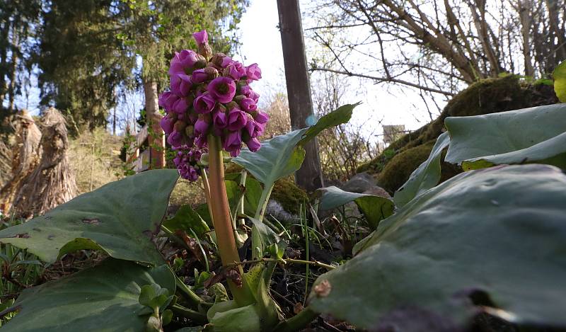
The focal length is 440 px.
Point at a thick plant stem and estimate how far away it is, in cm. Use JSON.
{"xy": [223, 216], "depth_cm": 43.3}
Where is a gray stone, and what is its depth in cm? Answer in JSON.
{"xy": [359, 183], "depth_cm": 113.1}
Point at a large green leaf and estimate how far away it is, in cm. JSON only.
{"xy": [286, 152], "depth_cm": 59.1}
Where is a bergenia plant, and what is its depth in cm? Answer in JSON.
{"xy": [212, 126], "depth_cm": 43.2}
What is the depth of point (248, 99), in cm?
44.6
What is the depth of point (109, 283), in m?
0.425
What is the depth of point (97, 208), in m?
0.483
